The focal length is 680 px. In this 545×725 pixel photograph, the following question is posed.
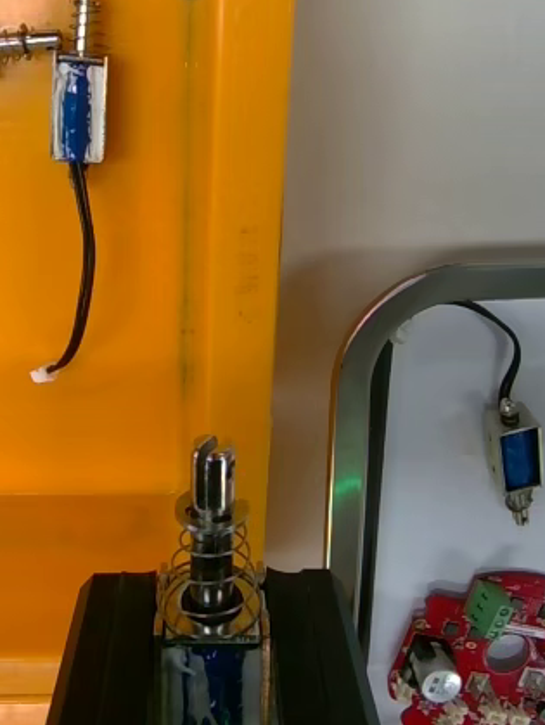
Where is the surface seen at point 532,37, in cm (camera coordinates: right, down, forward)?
(7.9, -9.8, 20.0)

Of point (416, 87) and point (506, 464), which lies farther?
point (506, 464)

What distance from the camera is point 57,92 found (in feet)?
0.574

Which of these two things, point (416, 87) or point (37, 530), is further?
point (37, 530)

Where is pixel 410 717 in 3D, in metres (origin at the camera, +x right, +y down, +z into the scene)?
(0.057, 0.146, 0.308)

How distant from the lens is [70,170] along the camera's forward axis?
0.185 metres

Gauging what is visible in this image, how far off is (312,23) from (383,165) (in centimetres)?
4.9

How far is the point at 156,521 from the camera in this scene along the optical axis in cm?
24.8

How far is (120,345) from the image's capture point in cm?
22.8

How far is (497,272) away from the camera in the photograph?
201 mm

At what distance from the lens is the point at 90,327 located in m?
0.224

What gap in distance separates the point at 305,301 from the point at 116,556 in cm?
10.5

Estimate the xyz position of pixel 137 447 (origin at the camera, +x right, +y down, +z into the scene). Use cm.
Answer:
(-4.9, 3.0, 24.7)

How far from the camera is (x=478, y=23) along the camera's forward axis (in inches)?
7.72

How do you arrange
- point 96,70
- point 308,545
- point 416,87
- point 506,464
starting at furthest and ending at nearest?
point 308,545 > point 506,464 > point 416,87 > point 96,70

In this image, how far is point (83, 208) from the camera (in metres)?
0.186

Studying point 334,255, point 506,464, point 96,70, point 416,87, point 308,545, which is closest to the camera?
point 96,70

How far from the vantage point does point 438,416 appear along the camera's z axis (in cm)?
25.4

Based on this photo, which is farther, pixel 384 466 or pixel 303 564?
pixel 303 564

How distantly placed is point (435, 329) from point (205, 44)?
5.03 inches

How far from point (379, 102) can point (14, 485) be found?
0.600 feet

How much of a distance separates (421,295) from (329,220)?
0.040 m

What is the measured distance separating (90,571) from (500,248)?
0.171 metres
